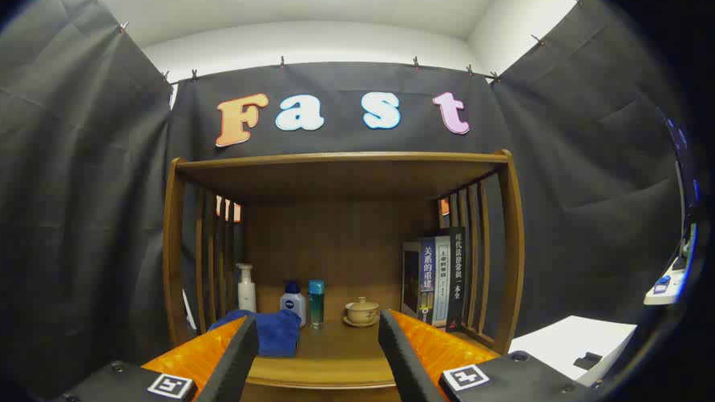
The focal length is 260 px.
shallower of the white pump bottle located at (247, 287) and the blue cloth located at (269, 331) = the blue cloth
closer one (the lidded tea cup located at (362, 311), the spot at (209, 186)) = the spot at (209, 186)
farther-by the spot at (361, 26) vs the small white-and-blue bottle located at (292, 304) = 1217 mm
